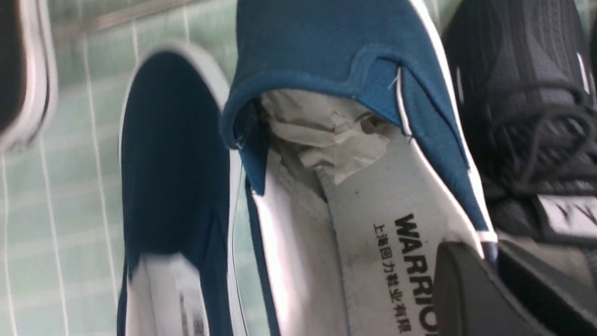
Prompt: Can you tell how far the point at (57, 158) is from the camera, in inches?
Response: 14.4in

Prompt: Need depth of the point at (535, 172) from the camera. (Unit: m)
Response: 0.229m

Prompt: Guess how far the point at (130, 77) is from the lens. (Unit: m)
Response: 0.359m

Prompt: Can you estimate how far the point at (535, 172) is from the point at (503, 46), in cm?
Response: 7.6cm

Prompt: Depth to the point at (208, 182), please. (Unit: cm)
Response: 28.3cm

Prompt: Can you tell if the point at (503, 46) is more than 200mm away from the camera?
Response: yes

